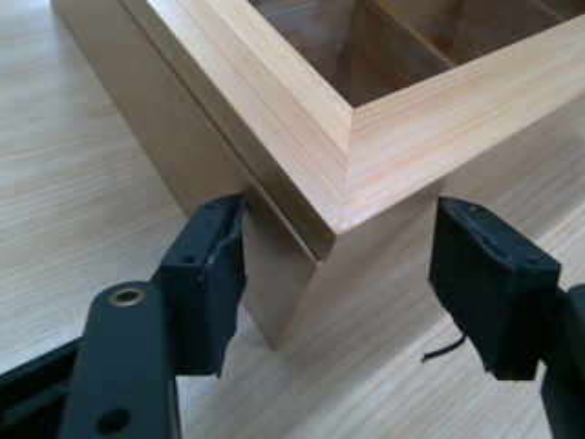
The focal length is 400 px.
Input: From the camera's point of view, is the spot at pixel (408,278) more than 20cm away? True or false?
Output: False
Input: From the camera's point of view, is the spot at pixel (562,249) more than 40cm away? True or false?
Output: False
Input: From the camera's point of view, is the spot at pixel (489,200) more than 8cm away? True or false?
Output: True
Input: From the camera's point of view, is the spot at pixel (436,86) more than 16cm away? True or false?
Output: False
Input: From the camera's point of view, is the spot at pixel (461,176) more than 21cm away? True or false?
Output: False
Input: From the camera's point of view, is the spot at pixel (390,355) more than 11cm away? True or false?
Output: True
